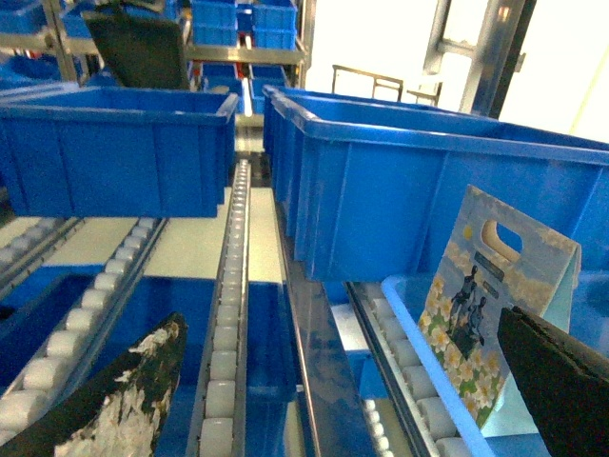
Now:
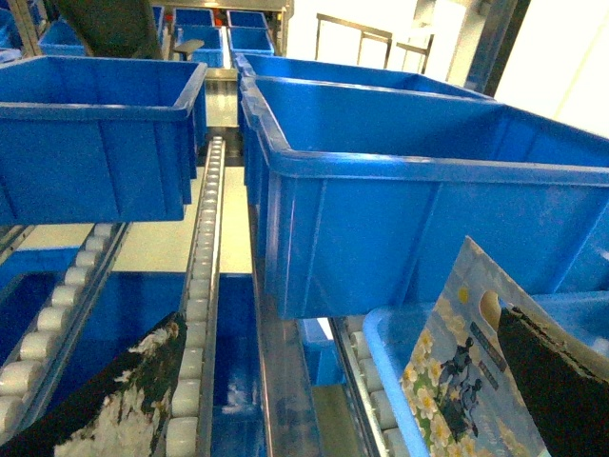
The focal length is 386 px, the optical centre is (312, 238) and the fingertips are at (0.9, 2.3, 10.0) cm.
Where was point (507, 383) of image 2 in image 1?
[505, 288]
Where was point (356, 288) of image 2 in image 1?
[375, 253]
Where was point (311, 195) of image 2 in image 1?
[339, 158]
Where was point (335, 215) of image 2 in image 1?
[358, 177]
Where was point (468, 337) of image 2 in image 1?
[473, 266]
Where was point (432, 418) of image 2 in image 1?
[445, 349]
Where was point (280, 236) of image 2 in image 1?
[310, 200]
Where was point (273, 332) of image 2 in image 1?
[301, 289]
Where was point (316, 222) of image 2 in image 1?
[342, 181]
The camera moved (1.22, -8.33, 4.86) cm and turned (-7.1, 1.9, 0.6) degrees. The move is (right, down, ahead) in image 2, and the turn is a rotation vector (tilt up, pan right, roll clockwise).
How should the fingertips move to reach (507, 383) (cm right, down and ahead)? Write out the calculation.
In image 1: (505, 288)
Lens distortion: small
With the camera's turn undone = (505, 288) rotated by (7.1, -1.9, -0.6) degrees = (488, 238)
Disparity in y = 238 - 383 = -145 px
Pixels from centre = 238 - 238 = 0 px
Depth = (focal length * move down - pixels from centre * move ahead) / disparity = (386 * (-8.33) - 0 * 4.86) / (-145) = (-3215.38 - 0) / (-145) = -3215.38 / (-145) = 22.2 cm
Right of the camera = (x - centre x) * depth / focal length = (507 - 312) * 22.2 / 386 = 11.2 cm
Down from the camera = (y - centre y) * depth / focal length = (383 - 238) * 22.2 / 386 = 8.3 cm
From the fingertips = (right, down, depth) - fingertips = (11.2, 8.3, 22.2) - (0.9, 2.3, 10.0) = (10.3, 6.0, 12.2) cm
Between the fingers? no
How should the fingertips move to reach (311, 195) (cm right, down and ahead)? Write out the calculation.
In image 1: (339, 158)
Lens distortion: small
With the camera's turn undone = (339, 158) rotated by (7.1, -1.9, -0.6) degrees = (326, 106)
Disparity in y = 106 - 195 = -89 px
Pixels from centre = 106 - 238 = -132 px
Depth = (focal length * move down - pixels from centre * move ahead) / disparity = (386 * (-8.33) - (-132) * 4.86) / (-89) = (-3215.38 - (-641.52)) / (-89) = -2573.86 / (-89) = 28.9 cm
Right of the camera = (x - centre x) * depth / focal length = (311 - 312) * 28.9 / 386 = -0.1 cm
Down from the camera = (y - centre y) * depth / focal length = (195 - 238) * 28.9 / 386 = -3.2 cm
From the fingertips = (right, down, depth) - fingertips = (-0.1, -3.2, 28.9) - (0.9, 2.3, 10.0) = (-1.0, -5.5, 18.9) cm
Between the fingers? no
